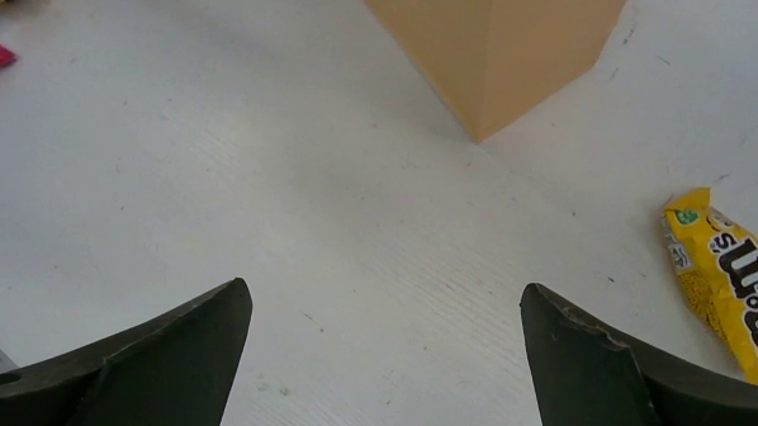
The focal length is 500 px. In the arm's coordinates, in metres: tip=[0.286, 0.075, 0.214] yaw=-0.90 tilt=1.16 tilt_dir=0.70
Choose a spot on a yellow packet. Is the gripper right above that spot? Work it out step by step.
Yellow packet: at (719, 258)
Going straight down, the gripper lands at: (415, 342)
Offset right in the image ≈ 0.185 m
Offset up in the image ≈ 0.046 m
Image right, in the arm's axes = (cos(yaw), sin(yaw)) = (cos(-0.90), sin(-0.90)) = (0.622, -0.783)
Image up, in the arm's axes = (-sin(yaw), cos(yaw)) = (0.783, 0.622)
Move = offset right * image right + offset up * image up = 0.185 * (0.622, -0.783) + 0.046 * (0.783, 0.622) = (0.151, -0.116) m
Target = tip + move = (0.286, 0.075) + (0.151, -0.116) = (0.437, -0.041) m
Distance to move = sqrt(0.151^2 + (-0.116)^2) = 0.190 m
Lined up (within 0.02 m)? 0.190 >= 0.02, so no
